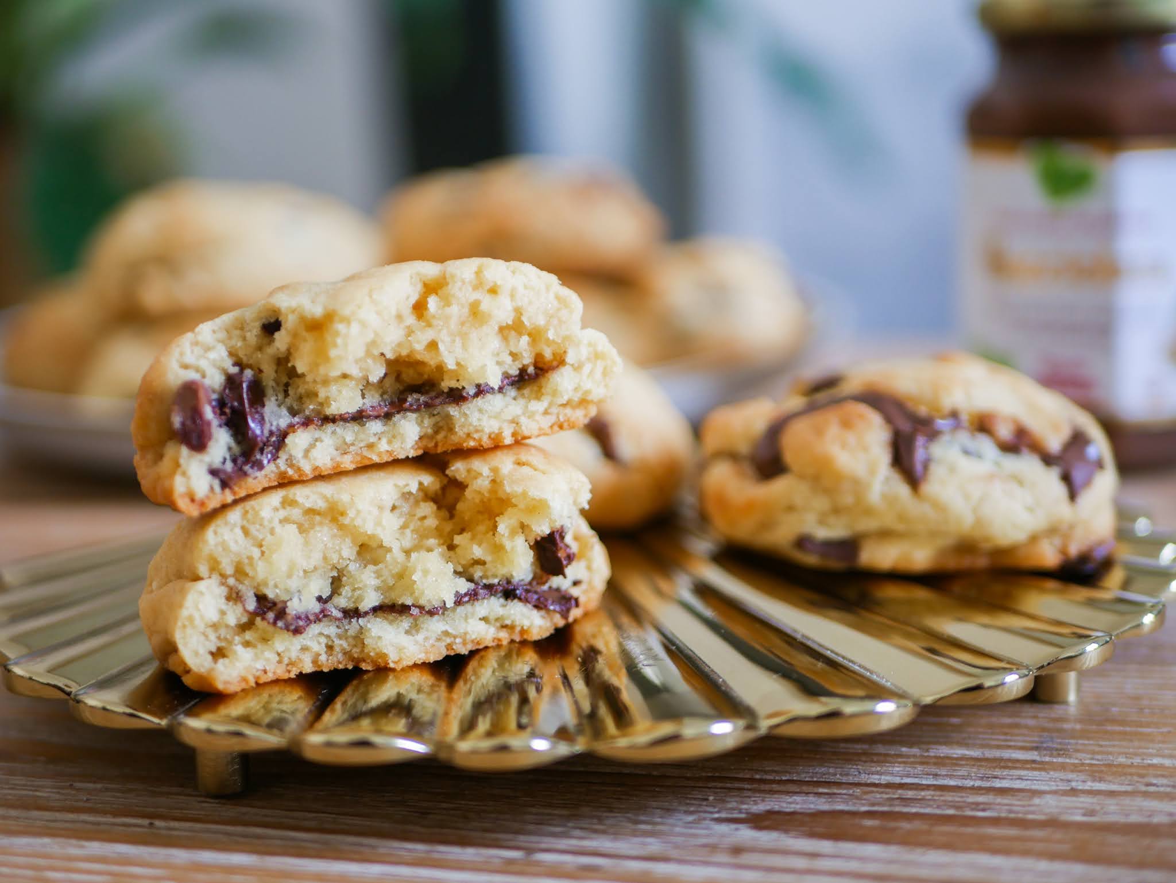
Query: dist the spot at (1045, 130) to the halved cookie at (364, 379) (millimeters)? Digits only.
Result: 176
Query: Please determine how far apart the spot at (232, 559) and the blurred cookie in background at (221, 246) are. Use millimeters. Digits only.
Result: 191
Query: How do the blurred cookie in background at (221, 246) and the halved cookie at (364, 379) compare, which is closer to the camera?
Result: halved cookie
Query: Let me know the depth of the spot at (238, 231). Use millimeters. Digits only.
Result: 466
Query: Let me know the depth of the spot at (232, 559). Use millimeters. Digits only.
Result: 286
Query: How far from the camera would you say the spot at (1119, 277) is (millimeters)? Digits only.
Result: 397
Query: dist the spot at (1119, 277) to the spot at (238, 231) (millimeters)? Digits only.
Result: 219
Query: From where this photo was taken, how far away is the spot at (1045, 130) (millimeters)? Digits only.
Result: 394
